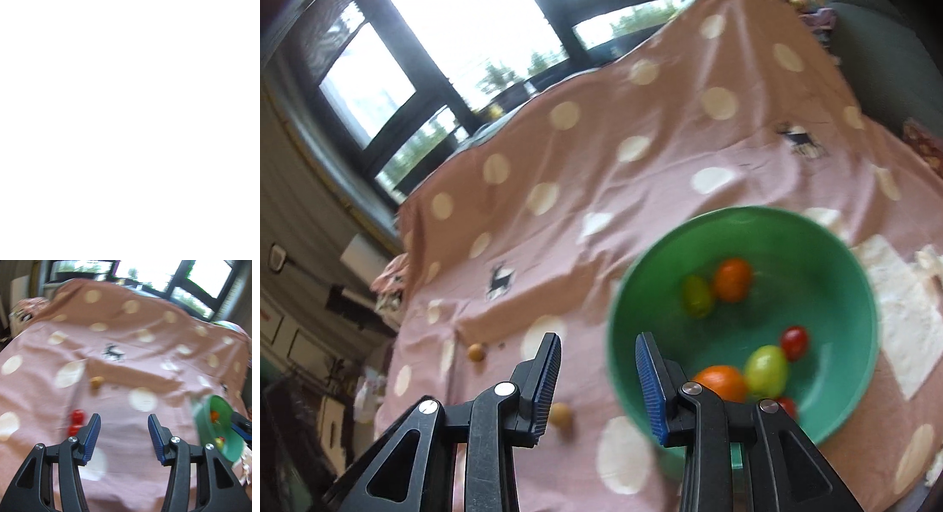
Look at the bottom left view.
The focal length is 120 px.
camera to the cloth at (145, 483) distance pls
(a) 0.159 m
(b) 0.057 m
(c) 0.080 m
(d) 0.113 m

(a)

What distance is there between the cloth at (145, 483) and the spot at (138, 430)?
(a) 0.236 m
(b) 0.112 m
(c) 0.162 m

(b)

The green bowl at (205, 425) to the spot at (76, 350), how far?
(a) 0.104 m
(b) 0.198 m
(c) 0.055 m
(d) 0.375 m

(d)

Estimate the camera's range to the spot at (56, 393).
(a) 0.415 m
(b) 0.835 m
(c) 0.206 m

(c)

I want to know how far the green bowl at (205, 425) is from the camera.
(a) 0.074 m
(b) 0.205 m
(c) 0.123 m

(b)

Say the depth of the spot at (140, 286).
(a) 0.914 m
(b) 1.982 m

(a)

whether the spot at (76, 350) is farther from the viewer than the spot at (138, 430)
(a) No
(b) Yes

(b)

